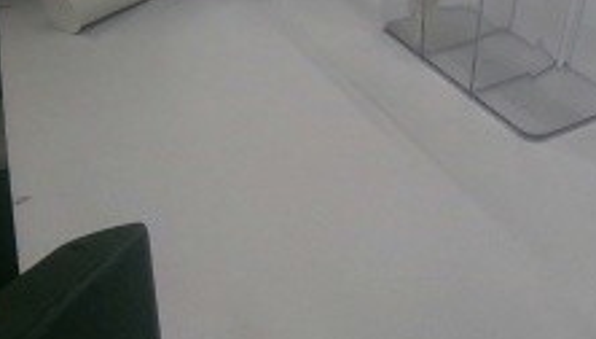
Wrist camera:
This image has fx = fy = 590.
Operator: Between point (x=409, y=230) and point (x=543, y=184), what's the distance in centimetres? No need to be exact. Don't use digits.
Robot: Six centimetres
Operator: What's the range from the camera to point (x=543, y=184) in centimetres? No need to be exact. Don't use digits.
Robot: Twenty-two centimetres
Operator: Estimate the camera's range to point (x=377, y=230). [centimetres] No need to be exact. Don't use digits.
Robot: Twenty centimetres
Operator: Camera-to-point (x=116, y=205) range in centimetres? No need to be exact. Don't use digits.
Robot: Twenty-three centimetres
Operator: Tell me the distance from the viewpoint to point (x=589, y=256). [centimetres] No need to be exact. Don't use digits.
Robot: Nineteen centimetres
